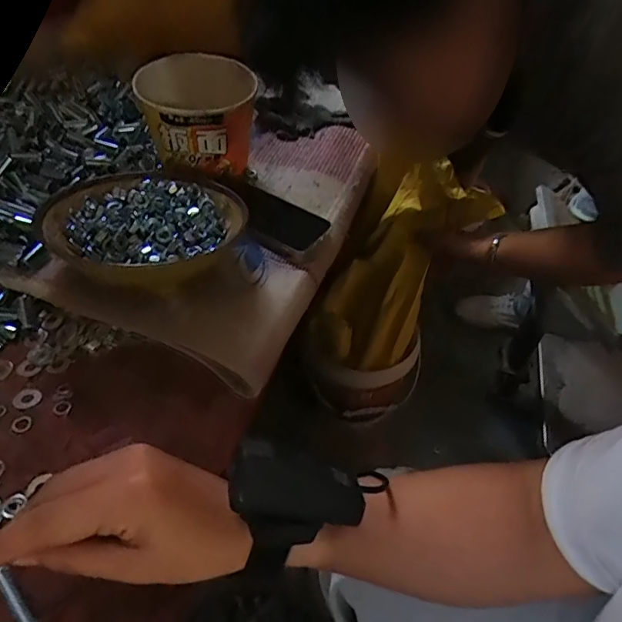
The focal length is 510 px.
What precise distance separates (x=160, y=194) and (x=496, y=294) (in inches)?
34.44

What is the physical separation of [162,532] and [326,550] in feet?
0.31

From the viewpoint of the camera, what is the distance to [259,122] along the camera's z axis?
75.6 cm

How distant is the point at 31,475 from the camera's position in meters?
0.38

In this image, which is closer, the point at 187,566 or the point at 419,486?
the point at 187,566

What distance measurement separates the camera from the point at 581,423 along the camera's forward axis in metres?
0.91

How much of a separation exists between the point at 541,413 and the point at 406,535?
0.74 m

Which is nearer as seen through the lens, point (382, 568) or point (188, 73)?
point (382, 568)

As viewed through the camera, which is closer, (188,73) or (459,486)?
(459,486)

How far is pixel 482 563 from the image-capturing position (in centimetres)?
30.2

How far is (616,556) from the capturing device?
260mm

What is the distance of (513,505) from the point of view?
30.8cm

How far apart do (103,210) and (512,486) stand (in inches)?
17.51

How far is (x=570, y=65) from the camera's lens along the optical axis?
34.3 cm

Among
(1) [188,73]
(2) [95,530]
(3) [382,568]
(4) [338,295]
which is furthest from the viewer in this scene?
(4) [338,295]

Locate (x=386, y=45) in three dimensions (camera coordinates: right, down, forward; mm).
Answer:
(69, -244, 466)

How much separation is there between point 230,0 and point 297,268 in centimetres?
38.3

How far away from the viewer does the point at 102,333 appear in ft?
1.56

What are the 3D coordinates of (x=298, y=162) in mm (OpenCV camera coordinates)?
(-18, -205, 700)

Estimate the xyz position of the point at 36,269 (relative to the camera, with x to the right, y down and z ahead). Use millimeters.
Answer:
(-266, -40, 491)

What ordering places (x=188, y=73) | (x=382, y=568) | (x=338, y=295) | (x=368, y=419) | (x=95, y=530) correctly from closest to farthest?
(x=95, y=530), (x=382, y=568), (x=188, y=73), (x=338, y=295), (x=368, y=419)

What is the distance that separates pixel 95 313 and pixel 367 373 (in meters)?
0.49

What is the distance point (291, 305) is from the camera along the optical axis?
507 millimetres
